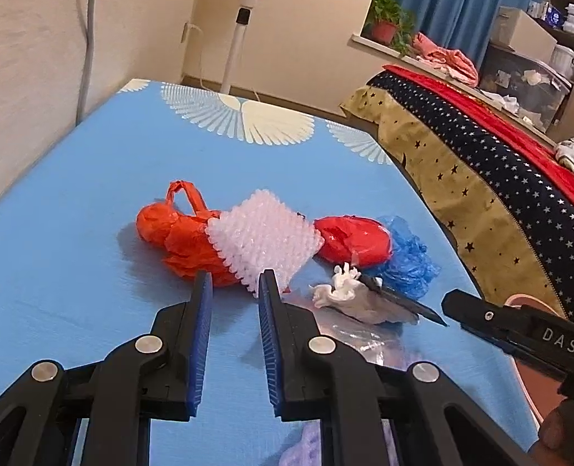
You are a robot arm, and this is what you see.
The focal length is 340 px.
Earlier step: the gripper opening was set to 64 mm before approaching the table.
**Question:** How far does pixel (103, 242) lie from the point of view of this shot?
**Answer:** 22.9 cm.

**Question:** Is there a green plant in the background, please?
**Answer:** Yes, there is.

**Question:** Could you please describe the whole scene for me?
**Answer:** Several crumpled, bag-like items in orange, white, red, blue and pale purple lie in a loose group on a light blue surface with pale fan-like patterns along its far edge. Black gripper fingers reach in from the bottom of the view. Behind the surface are a patterned fabric edge in gold, black and red, a terracotta pot and a green plant.

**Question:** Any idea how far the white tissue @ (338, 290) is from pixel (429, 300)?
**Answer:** 12.8 cm.

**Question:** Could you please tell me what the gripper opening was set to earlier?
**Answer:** The gripper opening was set to 64 mm.

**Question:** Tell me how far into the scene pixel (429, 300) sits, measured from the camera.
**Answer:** 31.2 cm.

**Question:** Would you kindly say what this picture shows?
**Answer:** It shows a black robotic gripper in front of a group of colourful crumpled items on a light blue surface.

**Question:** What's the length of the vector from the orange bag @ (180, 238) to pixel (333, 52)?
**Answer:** 157.7 cm.

